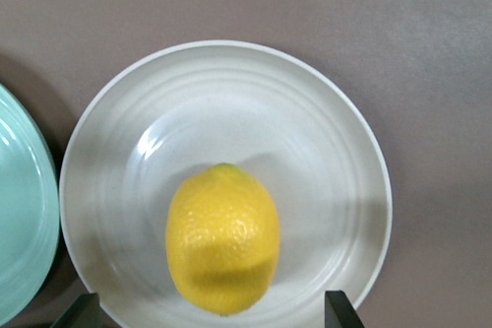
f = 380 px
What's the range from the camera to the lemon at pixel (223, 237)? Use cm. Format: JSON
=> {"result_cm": 18.4}
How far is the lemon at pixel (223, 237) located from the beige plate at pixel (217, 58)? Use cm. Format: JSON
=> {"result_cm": 10.1}
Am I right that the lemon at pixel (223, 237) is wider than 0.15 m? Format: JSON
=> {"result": false}
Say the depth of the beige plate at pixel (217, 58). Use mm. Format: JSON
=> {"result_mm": 217}
